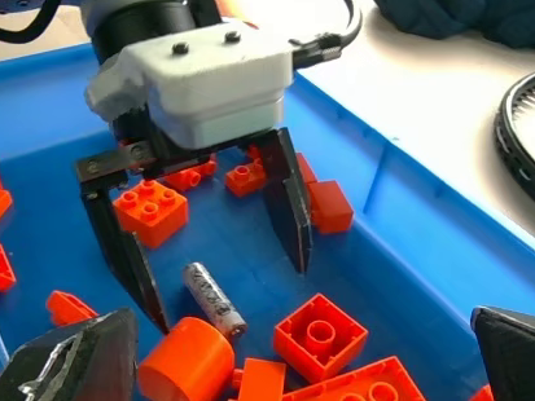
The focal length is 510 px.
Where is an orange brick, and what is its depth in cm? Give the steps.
Pixel: (150, 210)
Endpoints: (131, 190), (174, 233)
Span in the image = sqrt((174 - 131)**2 + (233 - 190)**2) = 61 px
Real span ~ 3.4 cm
Distance = focal length * real span / span in the image = 510 * 3.4 / 61 = 28.4 cm
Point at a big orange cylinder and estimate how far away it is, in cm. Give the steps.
Pixel: (184, 374)
Endpoints: (157, 347), (220, 389)
Span in the image = sqrt((220 - 157)**2 + (389 - 347)**2) = 76 px
Real span ~ 3.2 cm
Distance = focal length * real span / span in the image = 510 * 3.2 / 76 = 21.5 cm
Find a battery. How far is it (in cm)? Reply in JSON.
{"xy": [198, 281], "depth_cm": 25.7}
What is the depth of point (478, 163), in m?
0.357
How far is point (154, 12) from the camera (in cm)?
20.2
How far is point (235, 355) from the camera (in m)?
0.243
